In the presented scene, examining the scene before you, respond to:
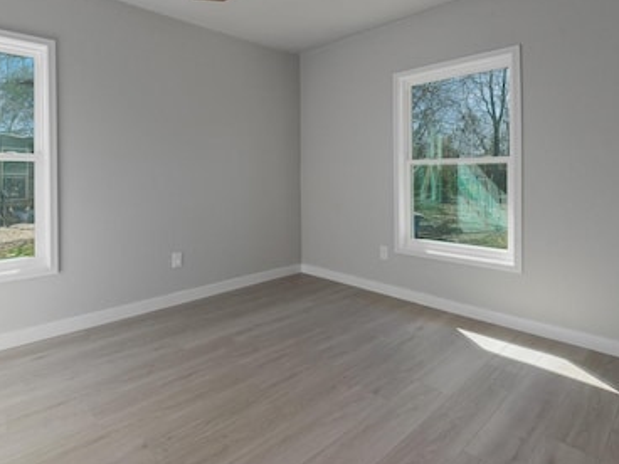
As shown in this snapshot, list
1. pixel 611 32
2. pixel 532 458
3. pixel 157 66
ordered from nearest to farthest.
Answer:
pixel 532 458 → pixel 611 32 → pixel 157 66

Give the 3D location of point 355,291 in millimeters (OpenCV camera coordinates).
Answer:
(442, 555, 4107)

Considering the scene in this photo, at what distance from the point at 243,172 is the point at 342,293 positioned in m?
1.57

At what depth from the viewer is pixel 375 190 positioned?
13.1 feet

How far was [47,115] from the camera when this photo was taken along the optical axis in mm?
2744

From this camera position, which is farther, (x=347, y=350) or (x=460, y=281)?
(x=460, y=281)

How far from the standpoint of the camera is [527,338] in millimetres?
3020

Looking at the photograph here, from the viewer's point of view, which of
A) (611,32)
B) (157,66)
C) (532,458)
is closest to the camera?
(532,458)

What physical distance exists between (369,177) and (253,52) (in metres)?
1.78

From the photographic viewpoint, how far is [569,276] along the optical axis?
2.90 metres

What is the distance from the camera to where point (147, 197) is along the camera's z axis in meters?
3.37

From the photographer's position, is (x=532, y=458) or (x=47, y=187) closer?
(x=532, y=458)

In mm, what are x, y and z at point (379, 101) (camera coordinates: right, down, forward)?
(669, -1287, 3823)

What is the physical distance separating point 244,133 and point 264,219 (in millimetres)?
953

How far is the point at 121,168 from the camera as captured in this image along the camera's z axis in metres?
3.17

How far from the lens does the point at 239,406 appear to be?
85.0 inches

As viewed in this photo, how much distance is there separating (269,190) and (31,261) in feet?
7.57

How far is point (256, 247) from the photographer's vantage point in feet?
14.2

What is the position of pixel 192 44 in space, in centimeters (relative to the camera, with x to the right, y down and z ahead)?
(-109, -175, 350)

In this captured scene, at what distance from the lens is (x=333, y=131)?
427cm

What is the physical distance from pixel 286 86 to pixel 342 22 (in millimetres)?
1051

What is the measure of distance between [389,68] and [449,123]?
2.57 feet

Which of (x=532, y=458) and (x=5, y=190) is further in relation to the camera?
(x=5, y=190)
